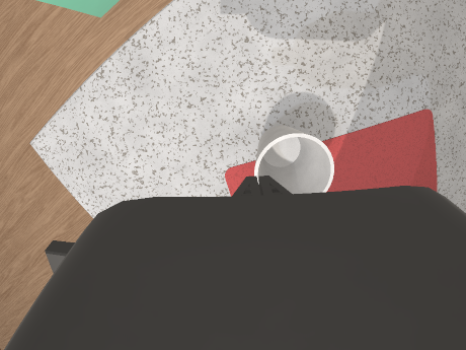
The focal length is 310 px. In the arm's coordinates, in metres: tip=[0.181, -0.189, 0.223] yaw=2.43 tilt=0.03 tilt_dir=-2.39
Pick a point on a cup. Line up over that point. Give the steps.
Cup: at (295, 160)
Where the gripper would land: (240, 107)
Error right in the image ≈ 0.055 m
Error up in the image ≈ -0.056 m
Image right, in the arm's axes = (cos(yaw), sin(yaw)) = (cos(2.43), sin(2.43)) = (-0.757, 0.653)
Image up, in the arm's axes = (-sin(yaw), cos(yaw)) = (-0.653, -0.757)
Move = error right × image right + error up × image up = 0.055 × (-0.757, 0.653) + (-0.056) × (-0.653, -0.757) = (-0.005, 0.078) m
Target = tip + move = (0.181, -0.189) + (-0.005, 0.078) = (0.176, -0.111) m
Distance to move = √((-0.005)² + 0.078²) = 0.078 m
Lined up before moving (within 0.02 m)? 0.078 ≥ 0.02, so no
